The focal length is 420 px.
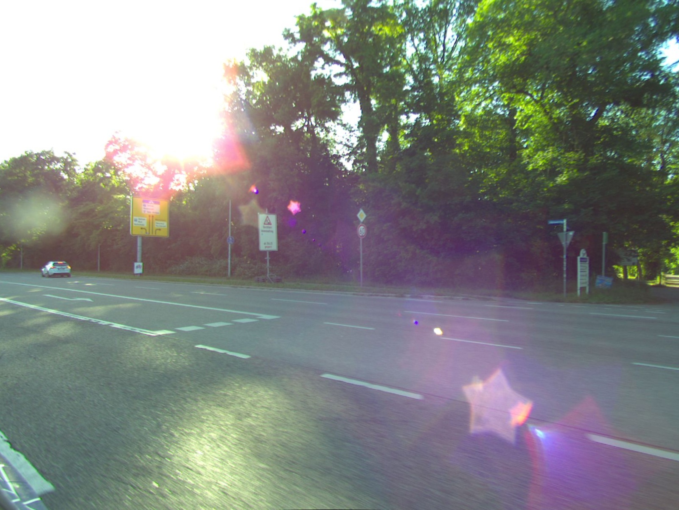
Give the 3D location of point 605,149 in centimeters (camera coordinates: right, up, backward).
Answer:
(1622, 626, -2609)

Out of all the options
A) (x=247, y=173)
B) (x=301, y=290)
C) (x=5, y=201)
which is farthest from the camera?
(x=5, y=201)

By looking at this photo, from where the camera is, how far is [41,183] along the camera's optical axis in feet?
218

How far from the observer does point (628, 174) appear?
22.9 meters

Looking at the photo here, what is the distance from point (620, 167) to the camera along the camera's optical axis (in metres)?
23.1

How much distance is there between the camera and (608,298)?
16997mm

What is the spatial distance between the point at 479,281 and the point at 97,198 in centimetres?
5016

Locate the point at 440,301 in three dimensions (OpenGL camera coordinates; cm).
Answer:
(370, -165, -1553)

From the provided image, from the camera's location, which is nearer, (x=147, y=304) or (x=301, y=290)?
(x=147, y=304)

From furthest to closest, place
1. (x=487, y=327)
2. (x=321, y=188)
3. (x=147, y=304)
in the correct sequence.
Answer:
(x=321, y=188)
(x=147, y=304)
(x=487, y=327)

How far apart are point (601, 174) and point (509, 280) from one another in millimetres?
8620

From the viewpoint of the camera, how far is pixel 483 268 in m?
21.3

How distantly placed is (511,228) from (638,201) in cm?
592

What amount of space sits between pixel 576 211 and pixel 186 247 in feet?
103

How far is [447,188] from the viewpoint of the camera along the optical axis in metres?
20.0

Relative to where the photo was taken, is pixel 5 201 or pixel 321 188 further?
pixel 5 201

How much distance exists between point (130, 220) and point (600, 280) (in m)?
39.5

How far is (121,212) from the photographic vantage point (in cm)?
4358

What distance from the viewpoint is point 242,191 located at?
33.1 meters

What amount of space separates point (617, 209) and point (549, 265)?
455cm

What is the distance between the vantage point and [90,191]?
5164 centimetres

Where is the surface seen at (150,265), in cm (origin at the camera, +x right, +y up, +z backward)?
(-1873, -100, -4176)

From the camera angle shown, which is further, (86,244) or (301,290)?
(86,244)
